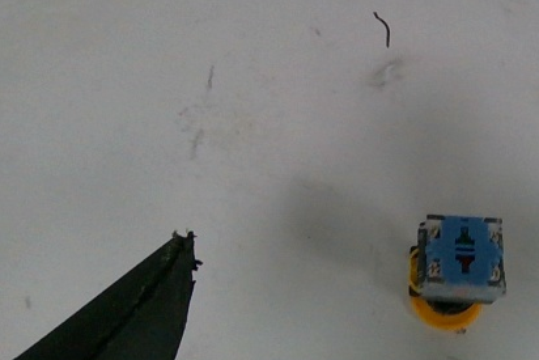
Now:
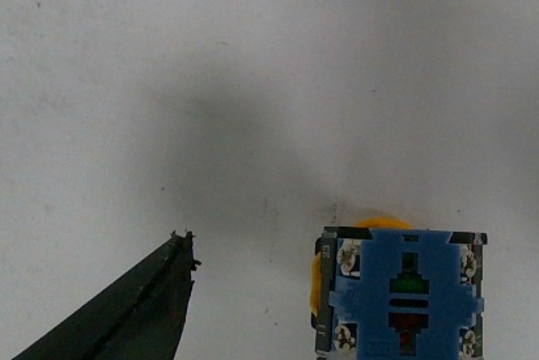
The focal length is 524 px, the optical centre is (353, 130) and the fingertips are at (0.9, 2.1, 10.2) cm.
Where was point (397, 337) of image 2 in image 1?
[460, 265]
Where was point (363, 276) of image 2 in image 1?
[441, 237]
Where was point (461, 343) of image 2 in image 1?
[492, 270]
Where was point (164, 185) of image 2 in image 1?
[309, 235]
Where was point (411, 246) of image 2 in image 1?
[465, 223]
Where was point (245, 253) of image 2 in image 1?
[358, 277]
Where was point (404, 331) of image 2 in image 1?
[463, 262]
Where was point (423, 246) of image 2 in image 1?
[470, 224]
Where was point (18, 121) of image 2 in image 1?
[224, 196]
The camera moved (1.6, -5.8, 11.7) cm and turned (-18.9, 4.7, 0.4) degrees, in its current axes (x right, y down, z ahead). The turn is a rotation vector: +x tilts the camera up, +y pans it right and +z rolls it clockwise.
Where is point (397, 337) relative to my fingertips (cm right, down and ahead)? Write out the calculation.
Same point in image 1: (460, 265)
Lens distortion: small
Without the rotation = (460, 265) rotated by (18.9, -4.7, -0.4) degrees = (413, 88)
Shift in y = 88 − 337 = -249 px
Pixels from centre = 88 − 130 = -42 px
Depth = (focal length × move down − pixels from centre × move ahead) ÷ shift = (524 × (-5.8) − (-42) × 11.7) ÷ (-249) = (-3039.2 − (-491.4)) ÷ (-249) = -2547.8 ÷ (-249) = 10.2 cm
Right of the camera = (x − centre x) × depth ÷ focal length = (397 − 353) × 10.2 ÷ 524 = 0.9 cm
Down from the camera = (y − centre y) × depth ÷ focal length = (337 − 130) × 10.2 ÷ 524 = 4.0 cm
Offset = (right, down, depth) − fingertips = (0.9, 4.0, 10.2) − (0.9, 2.1, 10.2) = (0.0, 1.9, 0.0) cm
Between the fingers? maybe
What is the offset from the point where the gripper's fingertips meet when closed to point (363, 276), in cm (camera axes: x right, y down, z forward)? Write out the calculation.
Same point in image 1: (441, 237)
Lens distortion: small
Without the rotation = (441, 237) rotated by (18.9, -4.7, -0.4) degrees = (396, 62)
Shift in y = 62 − 276 = -214 px
Pixels from centre = 62 − 130 = -68 px
Depth = (focal length × move down − pixels from centre × move ahead) ÷ shift = (524 × (-5.8) − (-68) × 11.7) ÷ (-214) = (-3039.2 − (-795.6)) ÷ (-214) = -2243.6 ÷ (-214) = 10.5 cm
Right of the camera = (x − centre x) × depth ÷ focal length = (363 − 353) × 10.5 ÷ 524 = 0.2 cm
Down from the camera = (y − centre y) × depth ÷ focal length = (276 − 130) × 10.5 ÷ 524 = 2.9 cm
Offset = (right, down, depth) − fingertips = (0.2, 2.9, 10.5) − (0.9, 2.1, 10.2) = (-0.7, 0.8, 0.3) cm
Between the fingers? yes
